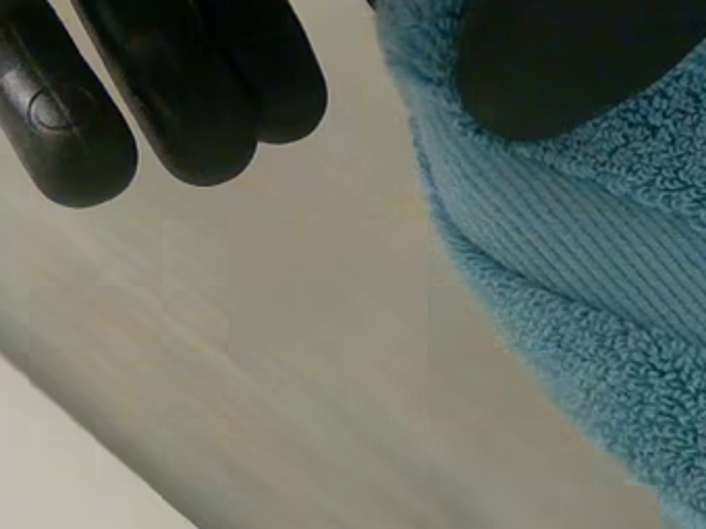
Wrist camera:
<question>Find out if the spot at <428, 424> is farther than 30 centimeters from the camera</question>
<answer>Yes.</answer>
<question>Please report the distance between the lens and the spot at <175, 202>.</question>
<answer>58.7 centimeters.</answer>
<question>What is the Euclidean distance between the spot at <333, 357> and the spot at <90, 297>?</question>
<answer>19.2 centimeters.</answer>
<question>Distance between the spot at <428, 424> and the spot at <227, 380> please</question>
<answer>14.2 centimeters.</answer>
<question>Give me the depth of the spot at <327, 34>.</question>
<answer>56.4 centimeters.</answer>
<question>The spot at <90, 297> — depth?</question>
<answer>60.1 centimeters.</answer>
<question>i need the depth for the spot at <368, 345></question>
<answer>55.0 centimeters.</answer>
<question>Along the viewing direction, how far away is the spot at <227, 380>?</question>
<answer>57.2 centimeters.</answer>
